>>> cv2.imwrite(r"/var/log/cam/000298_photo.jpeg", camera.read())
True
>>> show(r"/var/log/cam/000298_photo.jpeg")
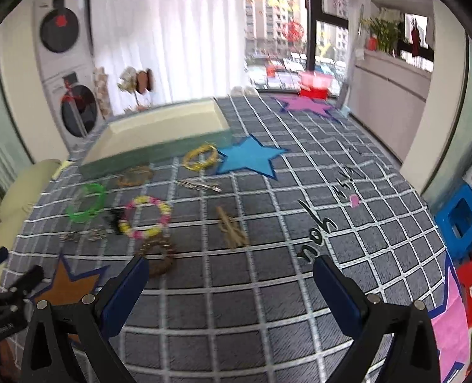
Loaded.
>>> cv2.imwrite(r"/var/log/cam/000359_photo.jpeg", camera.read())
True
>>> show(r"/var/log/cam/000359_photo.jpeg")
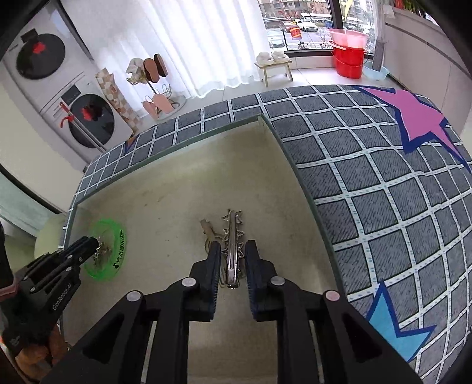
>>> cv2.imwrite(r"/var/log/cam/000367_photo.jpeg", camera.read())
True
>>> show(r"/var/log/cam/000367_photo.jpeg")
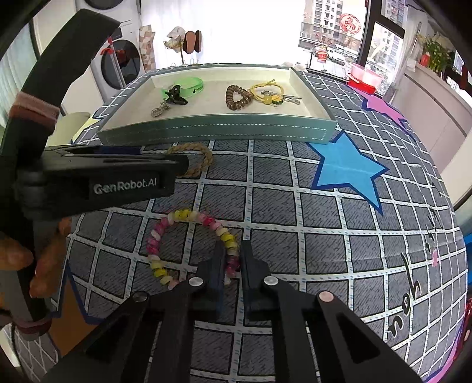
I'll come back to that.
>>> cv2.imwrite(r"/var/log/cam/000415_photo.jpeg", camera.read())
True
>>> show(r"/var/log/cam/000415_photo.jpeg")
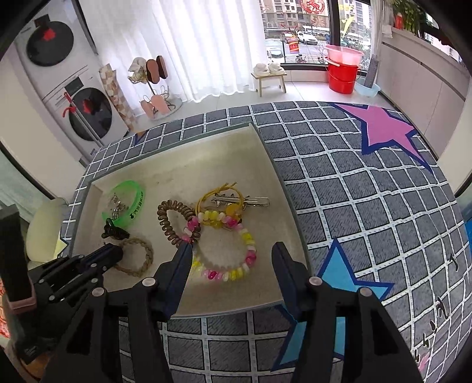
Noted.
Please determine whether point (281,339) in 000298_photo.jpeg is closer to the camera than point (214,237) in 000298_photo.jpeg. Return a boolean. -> True
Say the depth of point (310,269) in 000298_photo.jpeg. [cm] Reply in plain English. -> As far as I can tell, point (310,269) in 000298_photo.jpeg is 17 centimeters from the camera.
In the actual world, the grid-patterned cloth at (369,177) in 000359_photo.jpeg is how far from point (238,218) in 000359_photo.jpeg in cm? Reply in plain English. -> Measured point to point, the grid-patterned cloth at (369,177) in 000359_photo.jpeg and point (238,218) in 000359_photo.jpeg are 12 centimeters apart.
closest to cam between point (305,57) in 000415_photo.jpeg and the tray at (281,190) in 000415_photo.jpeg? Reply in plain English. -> Out of point (305,57) in 000415_photo.jpeg and the tray at (281,190) in 000415_photo.jpeg, closest to the camera is the tray at (281,190) in 000415_photo.jpeg.
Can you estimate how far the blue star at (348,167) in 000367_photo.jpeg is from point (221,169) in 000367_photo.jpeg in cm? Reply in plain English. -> Between point (221,169) in 000367_photo.jpeg and the blue star at (348,167) in 000367_photo.jpeg, the distance is 14 centimeters.
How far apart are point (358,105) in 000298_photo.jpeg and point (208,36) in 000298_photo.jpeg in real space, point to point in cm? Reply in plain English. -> Point (358,105) in 000298_photo.jpeg and point (208,36) in 000298_photo.jpeg sit about 164 centimeters from each other.
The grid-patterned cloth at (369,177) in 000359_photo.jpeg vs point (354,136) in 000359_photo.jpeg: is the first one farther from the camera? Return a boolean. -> False
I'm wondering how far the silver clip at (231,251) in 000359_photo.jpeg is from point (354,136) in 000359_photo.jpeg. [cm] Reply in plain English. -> Straight-line distance, point (354,136) in 000359_photo.jpeg to the silver clip at (231,251) in 000359_photo.jpeg: 17 centimeters.
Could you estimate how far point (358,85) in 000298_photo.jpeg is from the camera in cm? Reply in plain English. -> The camera sees point (358,85) in 000298_photo.jpeg at a depth of 152 centimeters.
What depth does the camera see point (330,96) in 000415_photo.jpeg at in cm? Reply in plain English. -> Along the camera's viewing axis, point (330,96) in 000415_photo.jpeg is 124 centimeters out.
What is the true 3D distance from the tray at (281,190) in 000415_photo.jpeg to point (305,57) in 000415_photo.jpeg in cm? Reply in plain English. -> Point (305,57) in 000415_photo.jpeg lies at a distance from the tray at (281,190) in 000415_photo.jpeg of about 191 centimeters.
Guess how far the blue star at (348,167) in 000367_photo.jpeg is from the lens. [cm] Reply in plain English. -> The z-distance from the camera to the blue star at (348,167) in 000367_photo.jpeg is 17 centimeters.
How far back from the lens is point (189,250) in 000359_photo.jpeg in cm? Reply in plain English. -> The distance from the camera to point (189,250) in 000359_photo.jpeg is 14 centimeters.
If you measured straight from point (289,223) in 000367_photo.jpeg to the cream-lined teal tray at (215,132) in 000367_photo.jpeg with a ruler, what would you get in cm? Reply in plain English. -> The segment joining point (289,223) in 000367_photo.jpeg and the cream-lined teal tray at (215,132) in 000367_photo.jpeg has a length of 12 centimeters.
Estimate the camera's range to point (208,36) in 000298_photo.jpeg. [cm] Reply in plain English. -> The estimated depth of point (208,36) in 000298_photo.jpeg from the camera is 136 centimeters.
